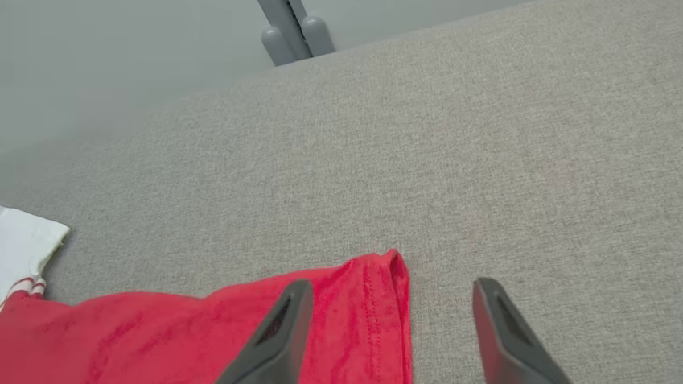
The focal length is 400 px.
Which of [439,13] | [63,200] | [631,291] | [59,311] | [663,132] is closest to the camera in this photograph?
[631,291]

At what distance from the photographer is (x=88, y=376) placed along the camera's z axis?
226 mm

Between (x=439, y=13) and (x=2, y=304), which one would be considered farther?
(x=439, y=13)

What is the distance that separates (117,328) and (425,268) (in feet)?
0.59

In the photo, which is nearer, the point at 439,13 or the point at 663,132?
the point at 663,132

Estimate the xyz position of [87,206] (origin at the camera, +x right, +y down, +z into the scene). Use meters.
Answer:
(-0.201, 0.013, 0.339)

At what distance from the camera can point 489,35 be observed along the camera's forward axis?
318 millimetres

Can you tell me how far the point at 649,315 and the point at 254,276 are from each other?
0.21 metres

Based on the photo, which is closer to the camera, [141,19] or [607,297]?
[607,297]

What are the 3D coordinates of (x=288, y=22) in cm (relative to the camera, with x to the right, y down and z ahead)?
(-8.0, -26.2, 68.1)

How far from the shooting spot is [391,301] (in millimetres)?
194

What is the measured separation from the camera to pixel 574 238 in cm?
19.1

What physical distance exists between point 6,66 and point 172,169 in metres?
0.64

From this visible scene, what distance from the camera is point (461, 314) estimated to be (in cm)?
18.6

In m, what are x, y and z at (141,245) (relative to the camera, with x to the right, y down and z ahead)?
(-0.137, 0.038, 0.287)

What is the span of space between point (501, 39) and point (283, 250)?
229 mm

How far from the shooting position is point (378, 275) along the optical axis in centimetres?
20.1

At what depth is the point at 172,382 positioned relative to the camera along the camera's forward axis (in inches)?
8.15

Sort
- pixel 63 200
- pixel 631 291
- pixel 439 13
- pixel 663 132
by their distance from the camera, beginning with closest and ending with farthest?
pixel 631 291
pixel 663 132
pixel 63 200
pixel 439 13

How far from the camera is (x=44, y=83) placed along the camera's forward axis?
78.4 centimetres

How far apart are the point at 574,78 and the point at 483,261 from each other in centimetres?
14.8

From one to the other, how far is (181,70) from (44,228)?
479 mm

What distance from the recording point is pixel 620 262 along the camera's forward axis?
17.6 cm
